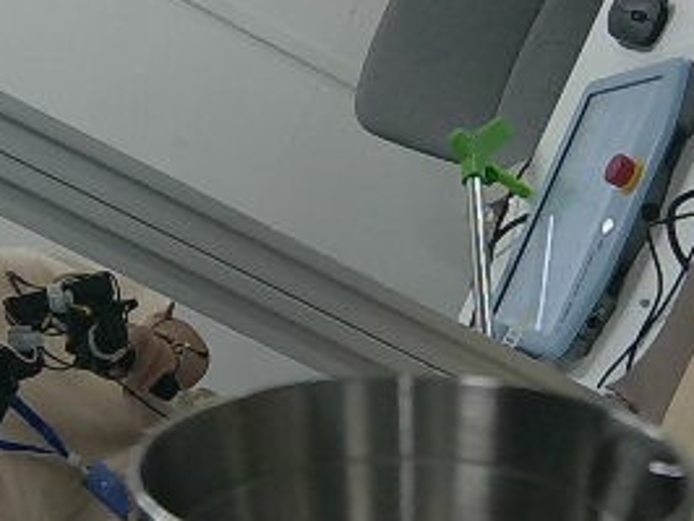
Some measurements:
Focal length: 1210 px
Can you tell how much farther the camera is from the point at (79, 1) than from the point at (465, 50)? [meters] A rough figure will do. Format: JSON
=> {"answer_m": 0.4}
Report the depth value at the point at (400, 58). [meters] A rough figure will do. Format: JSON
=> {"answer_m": 2.1}
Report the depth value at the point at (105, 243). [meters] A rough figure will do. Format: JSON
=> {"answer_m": 0.7}
